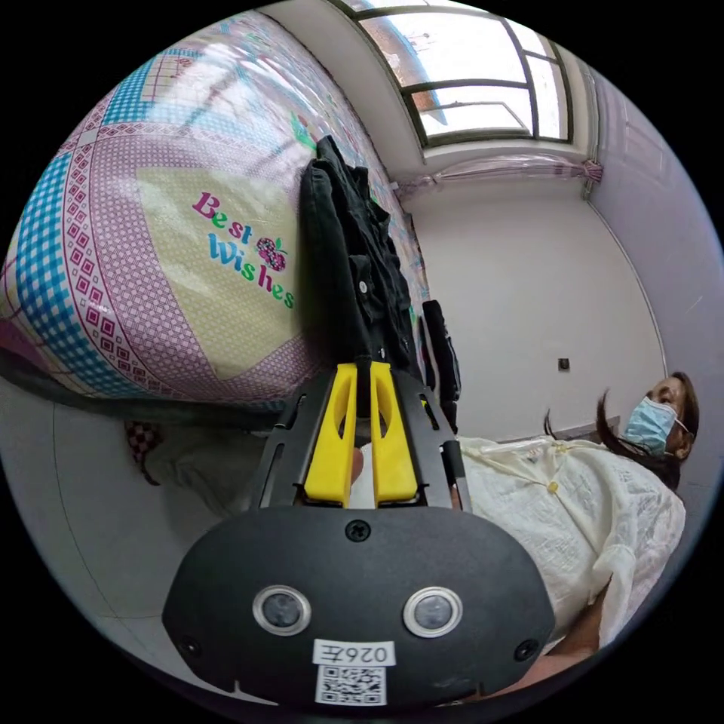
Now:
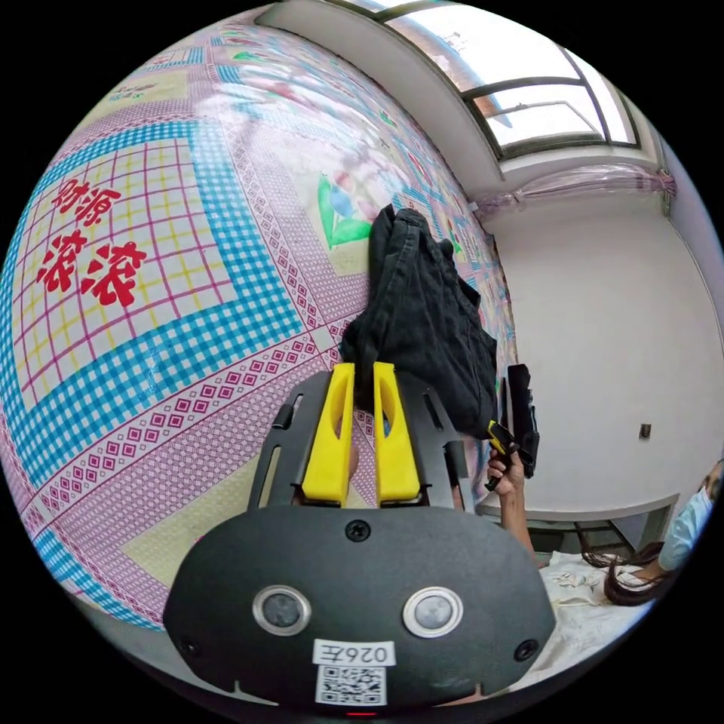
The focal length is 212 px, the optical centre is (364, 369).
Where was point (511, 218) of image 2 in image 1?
[429, 198]
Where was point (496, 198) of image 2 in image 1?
[416, 180]
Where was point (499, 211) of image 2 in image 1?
[418, 191]
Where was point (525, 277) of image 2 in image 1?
[440, 247]
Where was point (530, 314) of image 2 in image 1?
[443, 278]
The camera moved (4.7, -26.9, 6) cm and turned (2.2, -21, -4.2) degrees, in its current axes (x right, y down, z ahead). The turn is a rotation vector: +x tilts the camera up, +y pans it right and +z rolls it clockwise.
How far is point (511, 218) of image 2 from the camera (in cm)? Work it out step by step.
Same point in image 1: (429, 198)
Lens distortion: too large to triangulate
Estimated depth ≈ 138.9 cm
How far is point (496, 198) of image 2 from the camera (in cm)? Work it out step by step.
Same point in image 1: (416, 180)
Lens distortion: too large to triangulate
Estimated depth ≈ 124.6 cm
